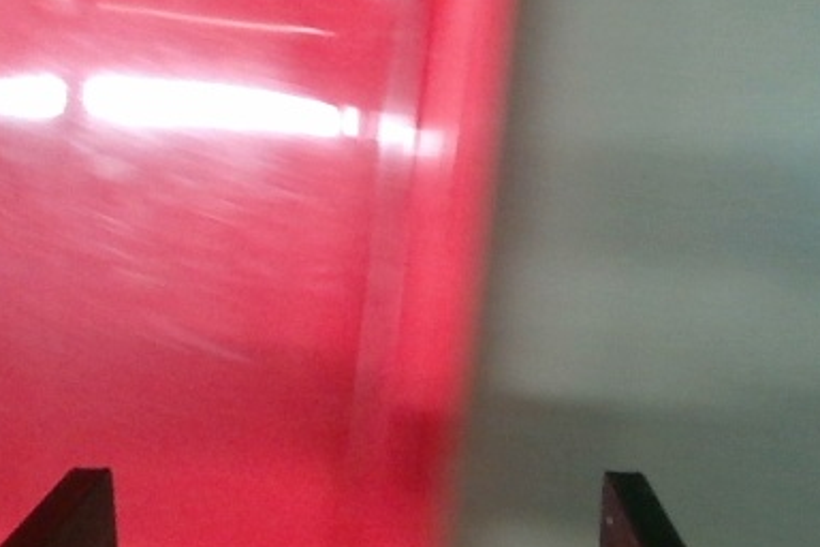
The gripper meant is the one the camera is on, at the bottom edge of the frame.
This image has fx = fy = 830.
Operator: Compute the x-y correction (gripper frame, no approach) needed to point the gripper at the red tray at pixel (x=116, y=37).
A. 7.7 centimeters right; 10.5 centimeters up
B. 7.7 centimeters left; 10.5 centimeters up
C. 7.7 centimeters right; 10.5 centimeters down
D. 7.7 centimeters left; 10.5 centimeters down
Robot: B.
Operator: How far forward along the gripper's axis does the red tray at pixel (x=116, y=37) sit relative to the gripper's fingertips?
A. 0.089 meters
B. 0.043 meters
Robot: A.
